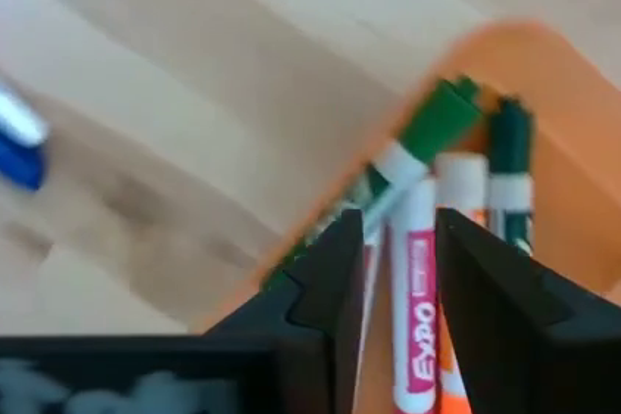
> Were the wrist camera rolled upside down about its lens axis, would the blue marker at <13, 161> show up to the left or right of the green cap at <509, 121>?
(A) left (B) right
B
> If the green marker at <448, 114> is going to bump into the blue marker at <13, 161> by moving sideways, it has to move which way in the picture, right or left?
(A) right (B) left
B
